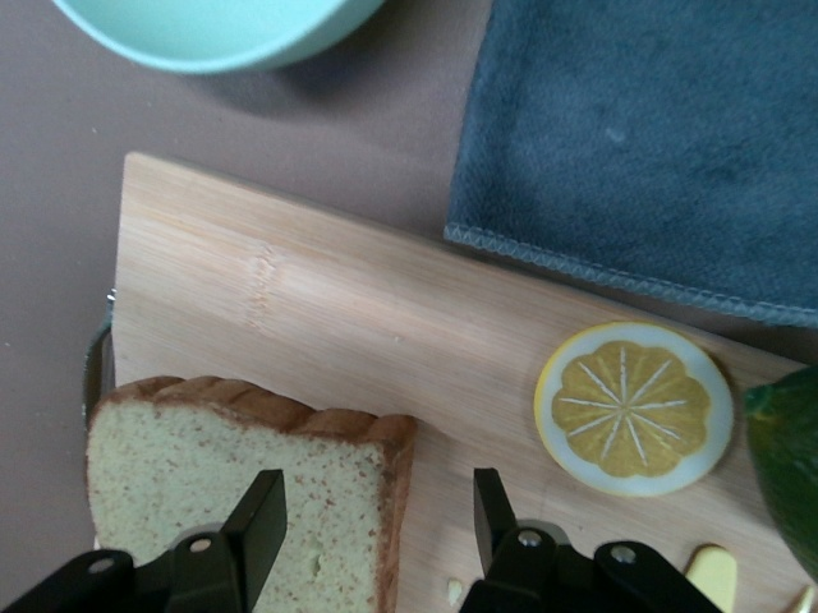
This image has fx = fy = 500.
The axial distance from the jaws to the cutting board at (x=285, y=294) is 1.2 in.
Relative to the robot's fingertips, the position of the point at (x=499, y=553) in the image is lower.
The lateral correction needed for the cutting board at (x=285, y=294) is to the left.
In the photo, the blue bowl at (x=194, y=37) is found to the left of the gripper.
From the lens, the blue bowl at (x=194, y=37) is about 5.8 in away.
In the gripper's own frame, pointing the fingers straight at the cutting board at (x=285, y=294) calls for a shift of 1.4 in to the left and 2.4 in up.
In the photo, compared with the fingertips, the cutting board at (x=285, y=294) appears higher.
